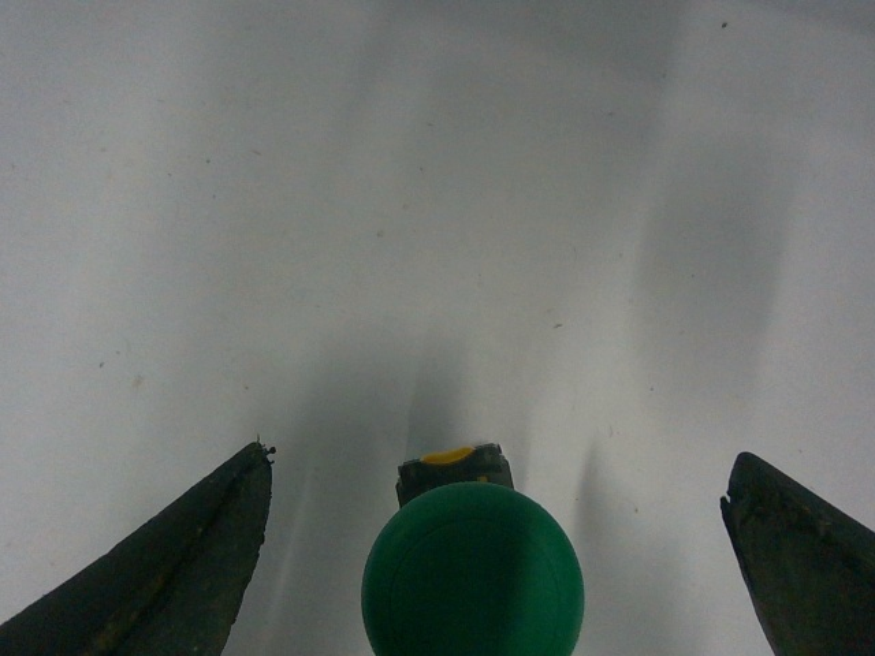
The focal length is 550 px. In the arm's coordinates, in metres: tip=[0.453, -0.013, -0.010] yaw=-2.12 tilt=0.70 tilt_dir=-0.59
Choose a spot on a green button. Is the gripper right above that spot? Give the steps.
Green button: pixel (472, 576)
Going straight down, the gripper lands at: (471, 452)
Gap right in the picture ≈ -0.005 m
Gap up in the picture ≈ -0.018 m
Picture right, in the arm's axes = (cos(yaw), sin(yaw)) = (cos(-2.12), sin(-2.12)) = (-0.522, -0.853)
Picture up, in the arm's axes = (-sin(yaw), cos(yaw)) = (0.853, -0.522)
Move = gap right × picture right + gap up × picture up = -0.005 × (-0.522, -0.853) + (-0.018) × (0.853, -0.522) = (-0.013, 0.014) m
Target = tip + move = (0.453, -0.013) + (-0.013, 0.014) = (0.440, 0.001) m
Length of the move = √((-0.013)² + 0.014²) = 0.019 m
Lined up (within 0.02 m)? 0.019 < 0.02, so yes
